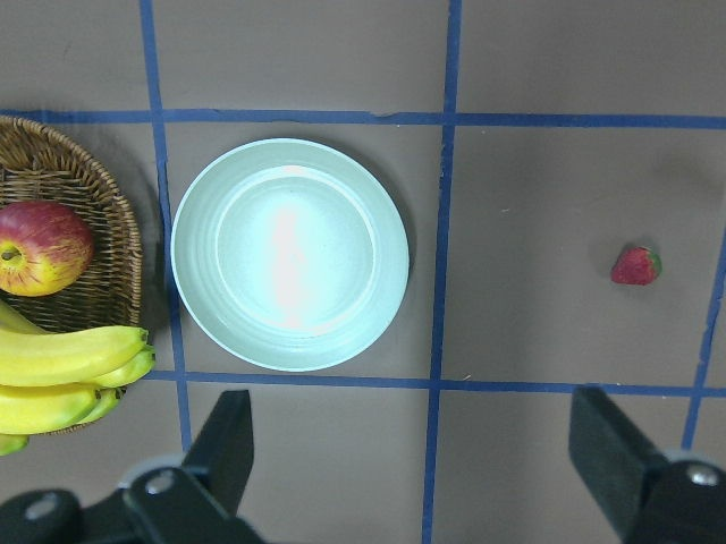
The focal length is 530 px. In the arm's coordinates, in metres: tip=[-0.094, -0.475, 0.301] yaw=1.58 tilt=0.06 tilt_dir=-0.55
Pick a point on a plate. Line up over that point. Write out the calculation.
Plate: pixel (290, 246)
Spot straight below the gripper: (404, 230)
Error right in the picture ≈ -0.097 m
Error up in the picture ≈ -0.015 m
Picture right, in the arm's axes = (cos(yaw), sin(yaw)) = (cos(1.58), sin(1.58)) = (-0.009, 1.000)
Picture up, in the arm's axes = (-sin(yaw), cos(yaw)) = (-1.000, -0.009)
Move = error right × picture right + error up × picture up = -0.097 × (-0.009, 1.000) + (-0.015) × (-1.000, -0.009) = (0.016, -0.097) m
New position = tip + move = (-0.094, -0.475) + (0.016, -0.097) = (-0.078, -0.572) m
Distance to move = √(0.016² + (-0.097)²) = 0.098 m
Lined up already (within 0.02 m)? 0.098 ≥ 0.02, so no
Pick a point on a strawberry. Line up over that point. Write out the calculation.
Strawberry: pixel (639, 266)
Spot straight below the gripper: (404, 230)
Error right in the picture ≈ 0.190 m
Error up in the picture ≈ -0.032 m
Picture right, in the arm's axes = (cos(yaw), sin(yaw)) = (cos(1.58), sin(1.58)) = (-0.009, 1.000)
Picture up, in the arm's axes = (-sin(yaw), cos(yaw)) = (-1.000, -0.009)
Move = error right × picture right + error up × picture up = 0.190 × (-0.009, 1.000) + (-0.032) × (-1.000, -0.009) = (0.030, 0.190) m
New position = tip + move = (-0.094, -0.475) + (0.030, 0.190) = (-0.064, -0.285) m
Distance to move = √(0.030² + 0.190²) = 0.192 m
Lined up already (within 0.02 m)? 0.192 ≥ 0.02, so no
